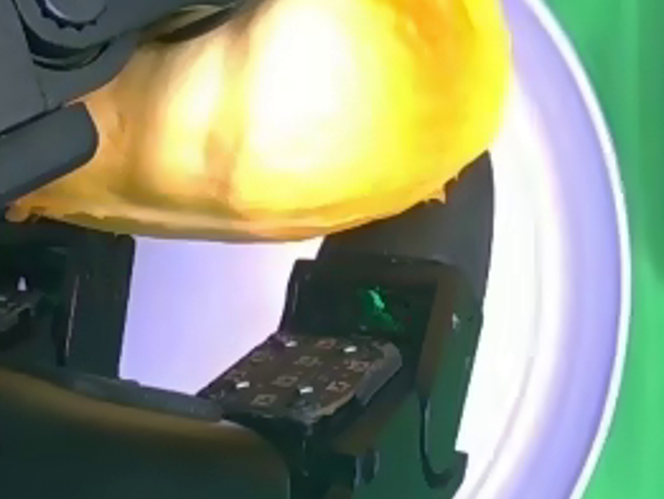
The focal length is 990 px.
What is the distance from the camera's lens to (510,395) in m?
0.261

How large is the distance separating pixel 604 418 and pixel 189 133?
0.162 m

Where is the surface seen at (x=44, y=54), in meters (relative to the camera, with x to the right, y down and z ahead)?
(-0.032, -0.021, 0.108)

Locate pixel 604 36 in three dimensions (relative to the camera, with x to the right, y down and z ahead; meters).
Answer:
(0.079, -0.062, 0.290)

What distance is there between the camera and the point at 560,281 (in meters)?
0.266

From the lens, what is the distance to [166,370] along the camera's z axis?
0.225m

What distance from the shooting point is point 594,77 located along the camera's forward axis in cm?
28.8

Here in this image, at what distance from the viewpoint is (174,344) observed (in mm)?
226

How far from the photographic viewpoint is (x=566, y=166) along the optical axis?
26.4 cm

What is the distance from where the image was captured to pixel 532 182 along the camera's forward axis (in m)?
0.264

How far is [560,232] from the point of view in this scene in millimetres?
266

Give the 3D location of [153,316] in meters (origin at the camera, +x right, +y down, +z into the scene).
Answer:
(-0.040, 0.015, 0.224)

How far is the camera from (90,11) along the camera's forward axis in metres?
0.108
